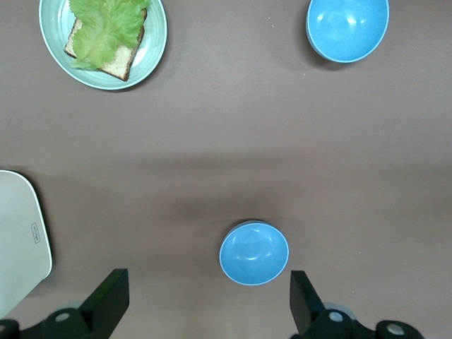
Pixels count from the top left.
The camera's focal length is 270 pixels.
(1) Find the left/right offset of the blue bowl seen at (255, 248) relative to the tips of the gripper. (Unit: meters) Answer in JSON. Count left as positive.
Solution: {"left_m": -0.07}
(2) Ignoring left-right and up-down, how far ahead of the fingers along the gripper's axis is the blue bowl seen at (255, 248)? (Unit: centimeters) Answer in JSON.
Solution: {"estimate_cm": 39}
